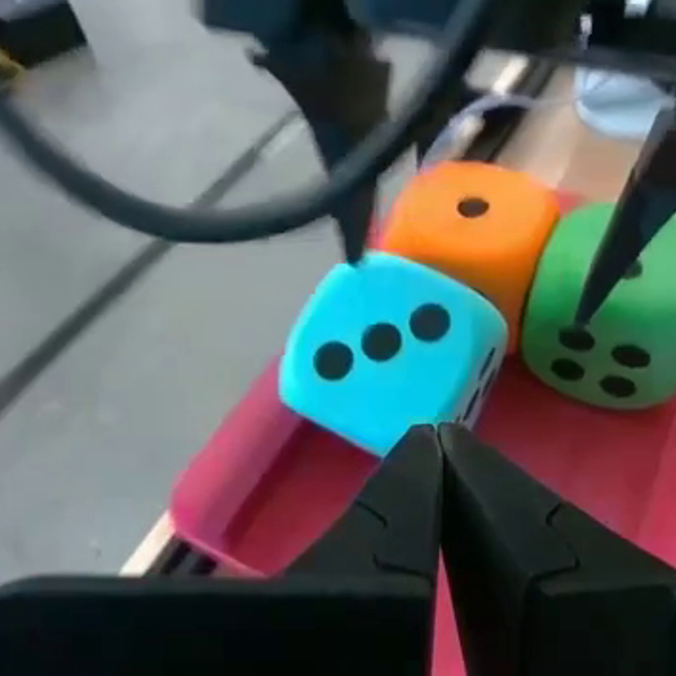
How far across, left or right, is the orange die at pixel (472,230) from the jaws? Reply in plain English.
Taken left-right from the claw, the orange die at pixel (472,230) is located 3.4 cm right.
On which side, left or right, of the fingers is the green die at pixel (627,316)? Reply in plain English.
To center on the green die at pixel (627,316), the arm must translate right.
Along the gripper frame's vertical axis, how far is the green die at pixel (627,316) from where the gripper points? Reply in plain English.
The up/down offset of the green die at pixel (627,316) from the tool axis, in the end effector's frame, is 2.9 cm down.
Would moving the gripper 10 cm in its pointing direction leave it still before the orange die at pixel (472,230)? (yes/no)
yes
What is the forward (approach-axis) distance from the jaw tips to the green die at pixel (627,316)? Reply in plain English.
The forward offset of the green die at pixel (627,316) from the gripper's fingertips along the gripper's axis is 16.5 cm.
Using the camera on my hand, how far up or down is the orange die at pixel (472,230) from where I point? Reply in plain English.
To bring the jaws onto the orange die at pixel (472,230) vertically in the wrist view, the gripper should travel 0.1 cm up.
